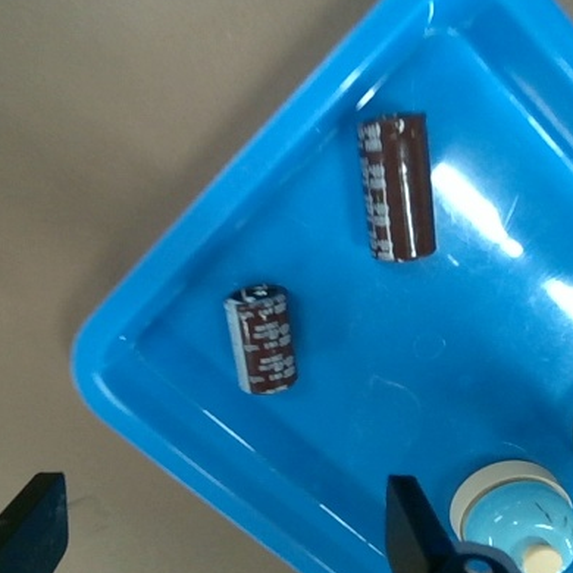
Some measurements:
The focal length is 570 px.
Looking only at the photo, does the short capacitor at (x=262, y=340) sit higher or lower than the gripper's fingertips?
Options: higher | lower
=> higher
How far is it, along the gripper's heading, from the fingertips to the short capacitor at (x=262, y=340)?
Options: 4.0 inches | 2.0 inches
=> 4.0 inches
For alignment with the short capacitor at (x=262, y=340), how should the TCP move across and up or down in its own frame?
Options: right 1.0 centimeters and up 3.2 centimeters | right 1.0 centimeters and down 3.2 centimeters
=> right 1.0 centimeters and up 3.2 centimeters
